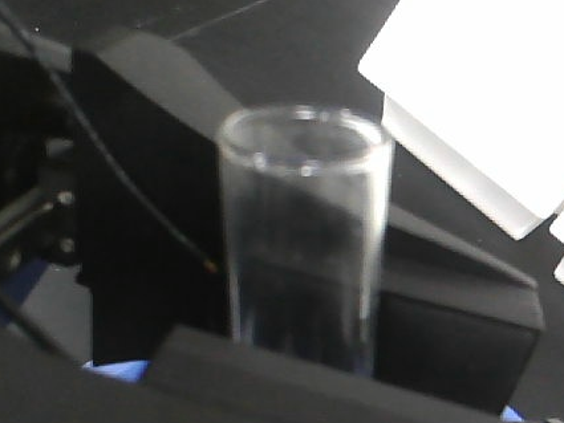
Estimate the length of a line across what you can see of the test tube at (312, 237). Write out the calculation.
True span ≈ 2.4 cm
Opposite edges: (224, 230), (382, 244)
Apparent span = sqrt((382 - 224)^2 + (244 - 230)^2) = 159 px
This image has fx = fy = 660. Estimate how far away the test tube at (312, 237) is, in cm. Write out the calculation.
Distance = focal length * true span / apparent span = 660 * 2.4 / 159 = 10.0 cm
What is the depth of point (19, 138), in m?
0.117
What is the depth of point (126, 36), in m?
0.117
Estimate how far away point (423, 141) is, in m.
0.408
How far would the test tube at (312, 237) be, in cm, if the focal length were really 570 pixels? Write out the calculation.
Distance = focal length * true span / apparent span = 570 * 2.4 / 159 = 8.6 cm
